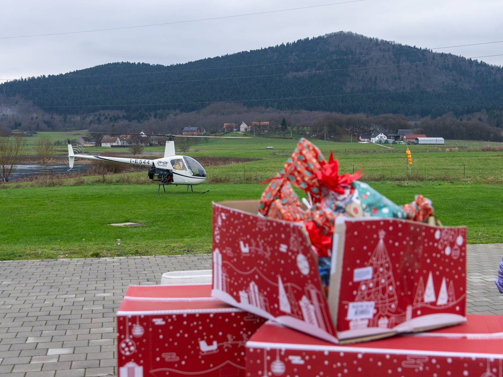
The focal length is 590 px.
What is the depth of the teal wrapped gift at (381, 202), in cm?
253.9
